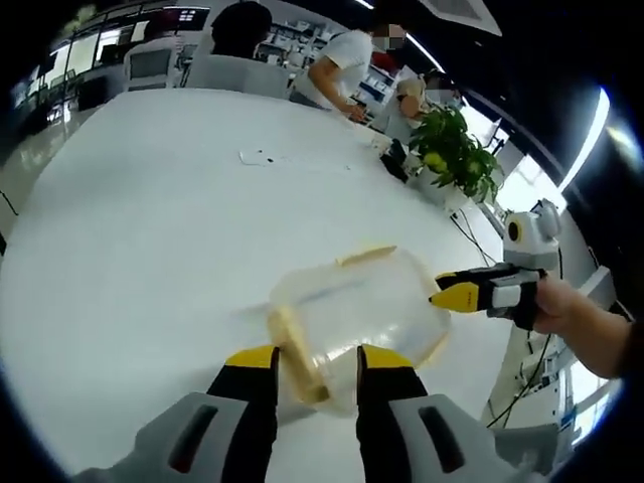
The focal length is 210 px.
Query: Depth to the point at column 311, row 213, please.
Result: 31.5 centimetres.
Query: Say the depth of the point at column 316, row 425.
Result: 14.0 centimetres.
Query: How far would I have to move to get from the point at column 311, row 213 to the point at column 234, row 211 in a straight line?
Result: 11.4 centimetres.
Query: The point at column 361, row 193 nearer to the lens than the point at column 391, row 117? True or false?
Result: True.
Query: The point at column 361, row 193 to the point at column 280, row 201, how far?
Result: 20.3 centimetres.
Query: what is distance of the point at column 280, row 201 to the camera
Result: 30.2 centimetres.
